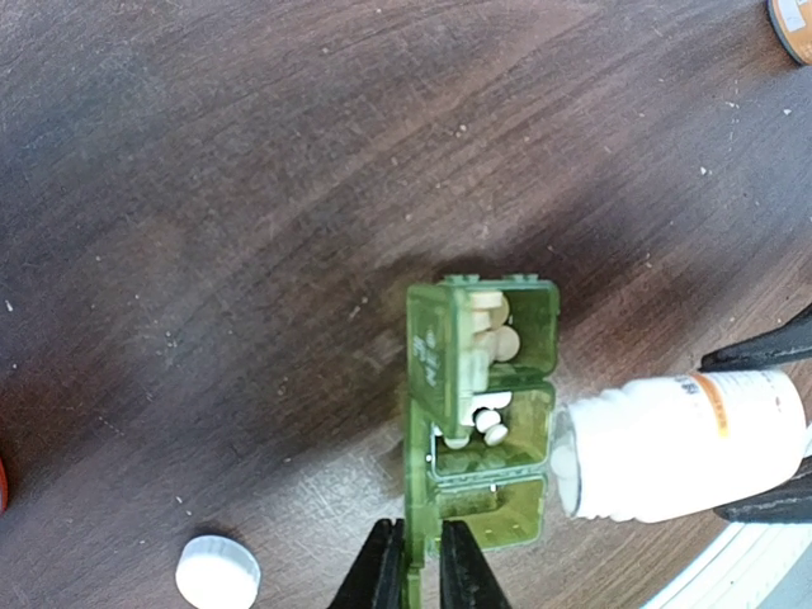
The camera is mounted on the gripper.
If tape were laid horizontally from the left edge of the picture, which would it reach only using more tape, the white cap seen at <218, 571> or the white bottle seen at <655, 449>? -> The white bottle.
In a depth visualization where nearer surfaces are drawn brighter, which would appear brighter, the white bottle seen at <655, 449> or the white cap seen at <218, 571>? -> The white bottle.
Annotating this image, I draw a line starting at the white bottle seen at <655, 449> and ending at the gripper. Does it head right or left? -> Left.
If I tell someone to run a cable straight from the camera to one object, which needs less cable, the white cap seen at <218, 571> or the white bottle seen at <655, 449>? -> The white bottle.
